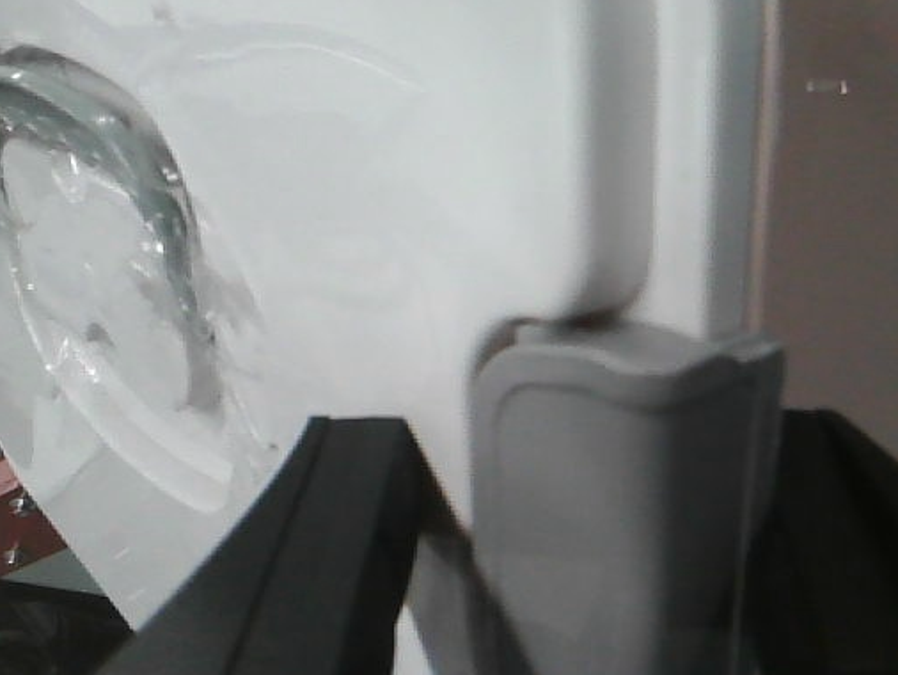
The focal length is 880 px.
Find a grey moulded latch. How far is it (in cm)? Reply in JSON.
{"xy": [627, 439], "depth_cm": 8.3}
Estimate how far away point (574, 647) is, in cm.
9.8
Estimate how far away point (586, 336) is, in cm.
9.0
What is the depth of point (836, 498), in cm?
9.2
